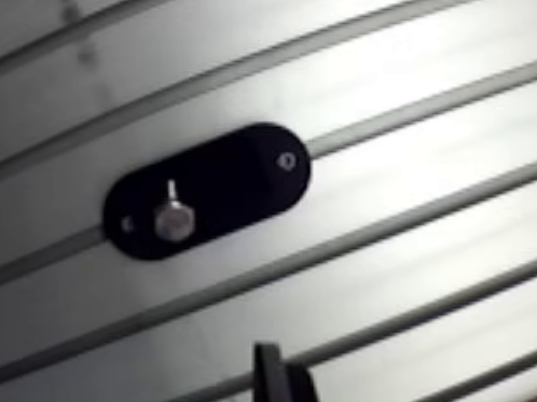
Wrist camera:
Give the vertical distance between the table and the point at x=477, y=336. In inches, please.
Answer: It's 0.0in up.
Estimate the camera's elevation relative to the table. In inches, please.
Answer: The camera is at 12.9in.
